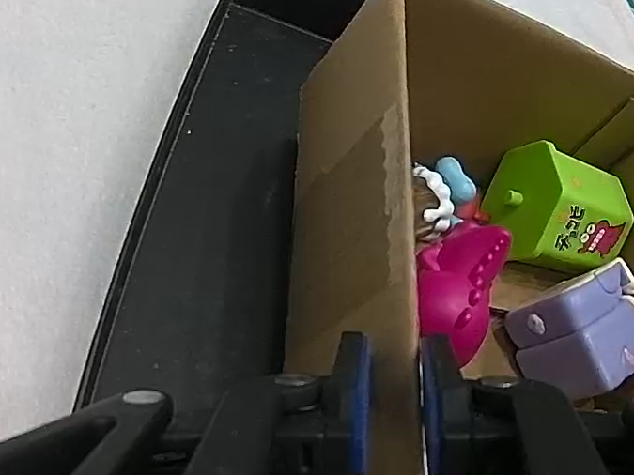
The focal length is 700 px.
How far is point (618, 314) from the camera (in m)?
0.271
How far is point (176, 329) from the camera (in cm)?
23.6
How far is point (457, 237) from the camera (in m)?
0.272
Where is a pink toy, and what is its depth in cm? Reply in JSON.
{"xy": [454, 269], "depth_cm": 26.0}
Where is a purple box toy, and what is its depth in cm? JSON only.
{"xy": [579, 337], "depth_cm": 26.2}
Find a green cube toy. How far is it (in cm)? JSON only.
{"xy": [564, 210], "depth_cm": 28.8}
